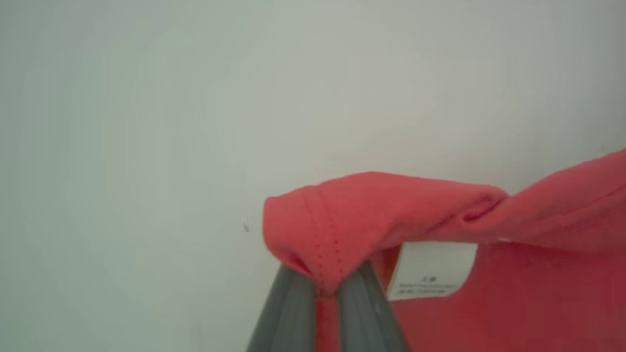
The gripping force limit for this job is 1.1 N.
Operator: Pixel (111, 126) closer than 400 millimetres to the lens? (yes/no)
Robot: yes
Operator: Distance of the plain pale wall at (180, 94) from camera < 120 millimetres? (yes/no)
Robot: no
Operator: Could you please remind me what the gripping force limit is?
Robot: It is 1.1 N.
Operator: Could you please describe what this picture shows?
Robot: A gripper is pinching the stitched edge of a red cloth item with a white tag, against a plain pale background.
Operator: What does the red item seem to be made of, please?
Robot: Soft woven or knitted fabric.
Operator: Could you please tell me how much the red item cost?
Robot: Sorry, the photo can't show its price.
